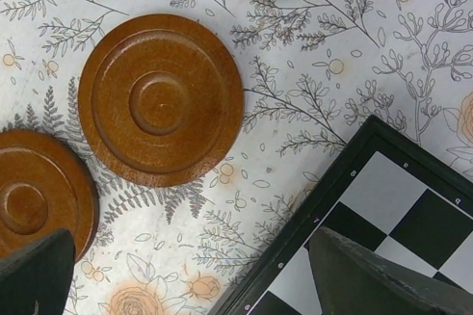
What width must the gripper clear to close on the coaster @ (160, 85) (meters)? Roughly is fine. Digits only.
0.11
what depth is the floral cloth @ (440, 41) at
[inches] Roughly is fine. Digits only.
10
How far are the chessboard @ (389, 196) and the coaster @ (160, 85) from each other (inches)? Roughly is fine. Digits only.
6
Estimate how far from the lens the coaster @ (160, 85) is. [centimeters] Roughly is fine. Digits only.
27
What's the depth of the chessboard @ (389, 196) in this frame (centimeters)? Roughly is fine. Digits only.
24
